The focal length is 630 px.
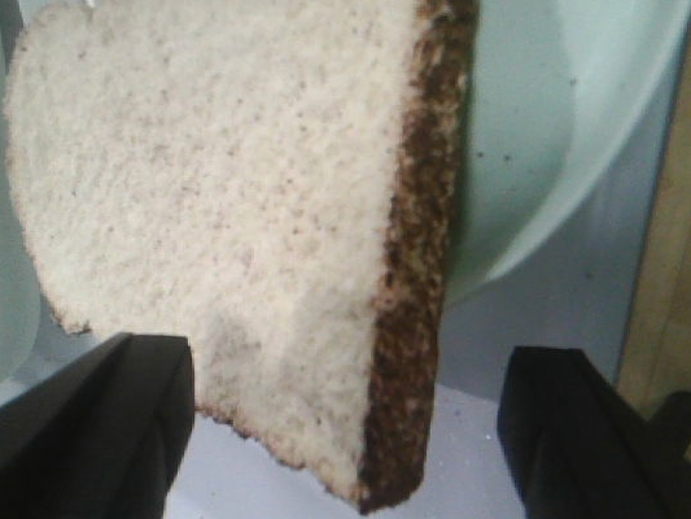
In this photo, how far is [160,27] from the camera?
147 mm

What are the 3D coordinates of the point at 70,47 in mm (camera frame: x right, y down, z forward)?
(-71, -55, 164)

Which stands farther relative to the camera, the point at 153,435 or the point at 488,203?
the point at 488,203

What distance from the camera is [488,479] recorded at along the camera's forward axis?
154mm

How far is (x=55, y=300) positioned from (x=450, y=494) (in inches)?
4.78

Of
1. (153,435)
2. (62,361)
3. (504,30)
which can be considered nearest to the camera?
(153,435)

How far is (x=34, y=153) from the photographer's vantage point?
0.585 ft

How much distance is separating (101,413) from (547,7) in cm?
9.7

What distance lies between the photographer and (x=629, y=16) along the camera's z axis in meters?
0.101

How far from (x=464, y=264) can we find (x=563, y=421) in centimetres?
4.0

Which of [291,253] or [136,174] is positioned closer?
[291,253]

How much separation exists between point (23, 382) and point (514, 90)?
0.993ft

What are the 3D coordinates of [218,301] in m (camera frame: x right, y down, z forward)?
(-0.029, 0.010, 0.146)

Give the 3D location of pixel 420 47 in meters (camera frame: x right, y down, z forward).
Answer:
(0.013, -0.036, 0.108)

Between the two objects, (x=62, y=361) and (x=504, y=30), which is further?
(x=62, y=361)

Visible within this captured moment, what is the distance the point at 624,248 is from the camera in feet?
0.389

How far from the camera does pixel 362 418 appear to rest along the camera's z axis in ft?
0.381

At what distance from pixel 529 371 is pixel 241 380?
0.218 ft

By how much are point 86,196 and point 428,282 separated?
0.104m

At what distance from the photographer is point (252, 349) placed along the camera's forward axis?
13.9 cm

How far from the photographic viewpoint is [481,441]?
0.498 feet

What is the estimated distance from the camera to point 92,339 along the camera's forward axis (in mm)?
266

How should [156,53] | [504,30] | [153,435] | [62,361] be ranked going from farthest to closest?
[62,361], [156,53], [504,30], [153,435]
